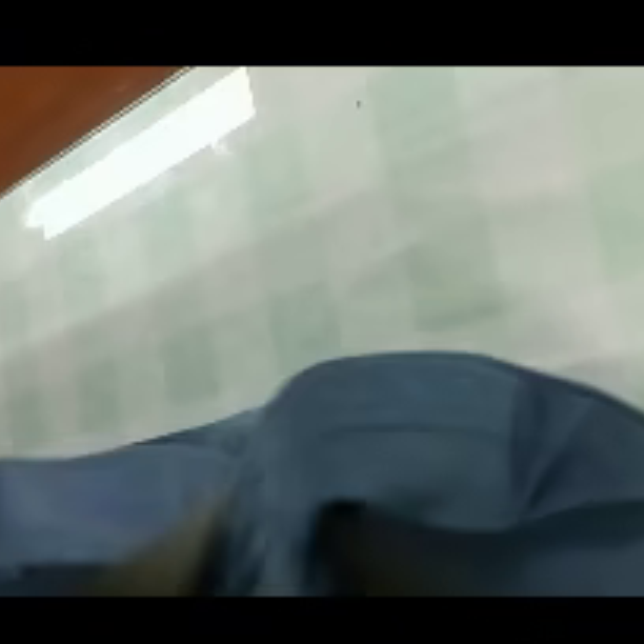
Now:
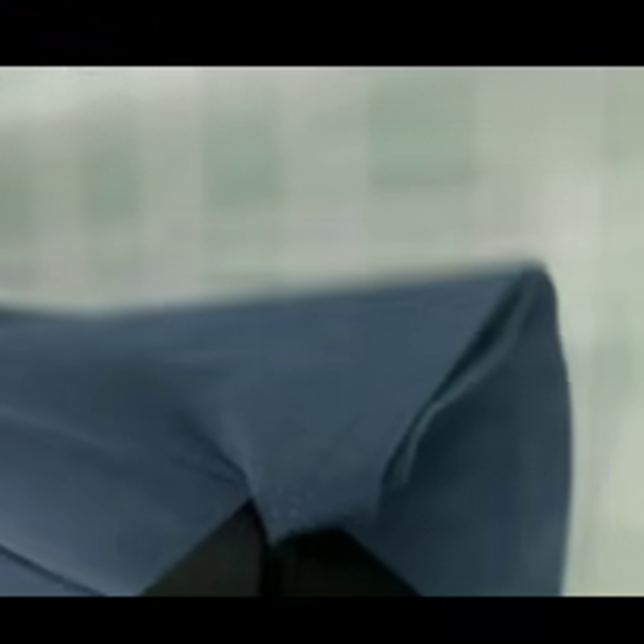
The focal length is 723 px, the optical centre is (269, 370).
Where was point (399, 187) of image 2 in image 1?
[472, 325]
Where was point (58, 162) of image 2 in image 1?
[164, 351]
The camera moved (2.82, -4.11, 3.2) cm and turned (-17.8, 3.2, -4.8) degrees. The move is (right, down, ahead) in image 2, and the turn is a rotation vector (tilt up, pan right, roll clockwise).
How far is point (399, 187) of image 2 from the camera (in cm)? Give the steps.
Match in image 1: (472, 325)
Lens distortion: small
Corrected for the turn = (472, 325) rotated by (17.8, -3.2, 4.8) degrees = (454, 107)
Disparity in y = 107 - 187 = -80 px
Pixels from centre = 107 - 370 = -263 px
Depth = (focal length * move down - pixels from centre * move ahead) / disparity = (723 * (-4.11) - (-263) * 3.2) / (-80) = (-2971.53 - (-841.6)) / (-80) = -2129.93 / (-80) = 26.6 cm
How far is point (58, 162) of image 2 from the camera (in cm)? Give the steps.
Match in image 1: (164, 351)
Lens distortion: small
Corrected for the turn = (164, 351) rotated by (17.8, -3.2, 4.8) degrees = (126, 104)
Disparity in x = 126 - 58 = 68 px
Pixels from centre = 126 - 269 = -143 px
Depth = (focal length * move right - pixels from centre * move ahead) / disparity = (723 * 2.82 - (-143) * 3.2) / 68 = (2038.86 - (-457.6)) / 68 = 2496.46 / 68 = 36.7 cm
